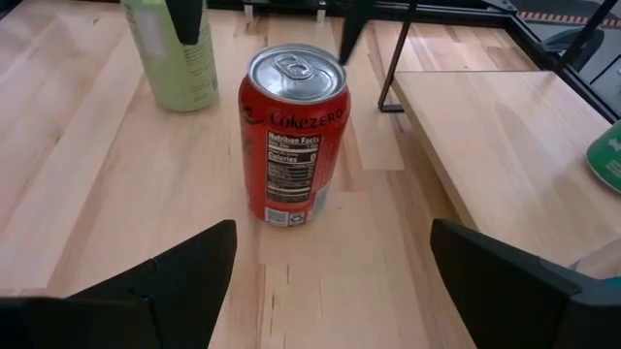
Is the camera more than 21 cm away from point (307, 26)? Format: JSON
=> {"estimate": true}
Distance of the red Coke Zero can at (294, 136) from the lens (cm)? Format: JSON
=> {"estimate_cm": 16.9}
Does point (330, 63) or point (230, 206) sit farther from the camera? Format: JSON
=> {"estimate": "point (230, 206)"}
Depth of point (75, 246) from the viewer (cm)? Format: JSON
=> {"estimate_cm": 22.3}
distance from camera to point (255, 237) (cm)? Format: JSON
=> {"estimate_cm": 24.1}
